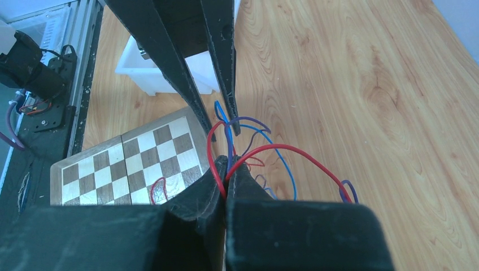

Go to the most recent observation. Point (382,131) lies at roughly 369mm from the camera.
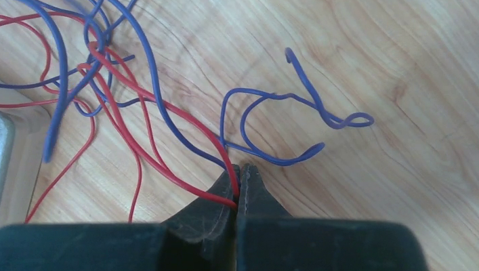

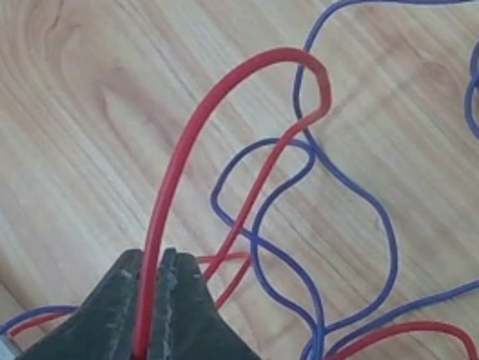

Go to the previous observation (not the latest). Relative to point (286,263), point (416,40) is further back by 86mm.
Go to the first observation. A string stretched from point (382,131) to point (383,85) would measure 84mm.
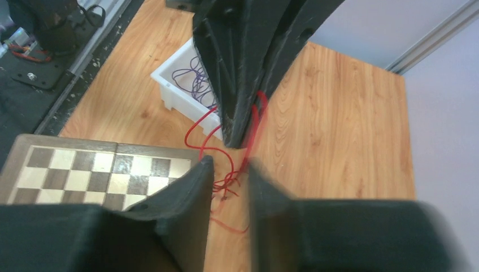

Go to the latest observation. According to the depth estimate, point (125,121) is 443mm from the camera.
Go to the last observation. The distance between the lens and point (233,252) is 396mm.
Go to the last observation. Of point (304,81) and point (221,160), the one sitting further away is point (304,81).
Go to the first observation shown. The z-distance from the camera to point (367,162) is 355mm.
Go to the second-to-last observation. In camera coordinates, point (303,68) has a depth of 245mm.
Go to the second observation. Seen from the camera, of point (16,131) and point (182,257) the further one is point (16,131).
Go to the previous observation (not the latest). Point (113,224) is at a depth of 259mm.
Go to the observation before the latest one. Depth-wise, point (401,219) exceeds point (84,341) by 133mm.
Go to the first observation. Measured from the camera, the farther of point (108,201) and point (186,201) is point (108,201).
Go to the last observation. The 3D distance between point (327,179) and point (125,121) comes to 407mm.
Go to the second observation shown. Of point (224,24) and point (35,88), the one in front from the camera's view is point (224,24).
